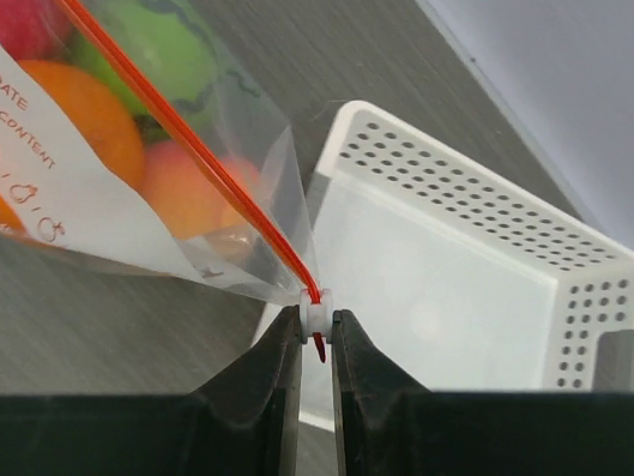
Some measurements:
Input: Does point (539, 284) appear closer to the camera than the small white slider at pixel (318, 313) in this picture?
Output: nope
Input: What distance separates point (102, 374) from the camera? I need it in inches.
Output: About 12 inches.
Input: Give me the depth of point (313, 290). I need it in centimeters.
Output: Roughly 13 centimeters from the viewpoint.
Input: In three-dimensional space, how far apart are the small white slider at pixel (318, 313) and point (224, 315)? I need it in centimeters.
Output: 22 centimeters or so.
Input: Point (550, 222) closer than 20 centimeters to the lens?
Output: nope
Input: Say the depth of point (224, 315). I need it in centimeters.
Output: About 34 centimeters from the camera.
